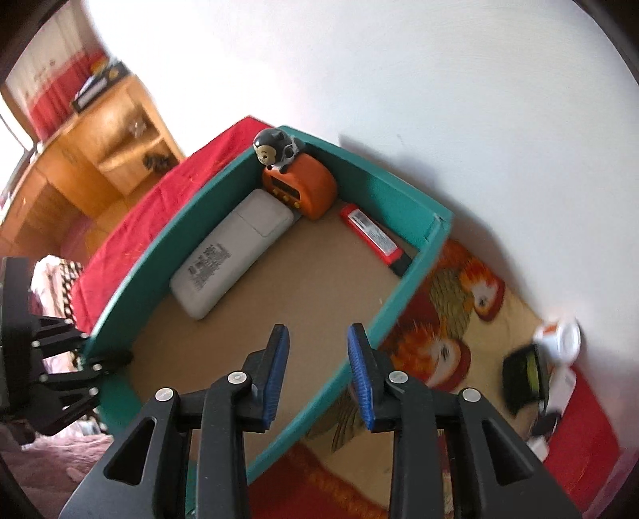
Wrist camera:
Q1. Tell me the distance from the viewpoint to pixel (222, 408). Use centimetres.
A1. roughly 6.0 centimetres

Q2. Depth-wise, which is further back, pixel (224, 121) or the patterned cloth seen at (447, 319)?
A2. pixel (224, 121)

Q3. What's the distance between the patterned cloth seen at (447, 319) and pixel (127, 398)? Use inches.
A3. roughly 12.8 inches

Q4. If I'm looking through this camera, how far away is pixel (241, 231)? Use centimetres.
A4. roughly 22.1 centimetres

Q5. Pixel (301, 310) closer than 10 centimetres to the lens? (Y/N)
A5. N

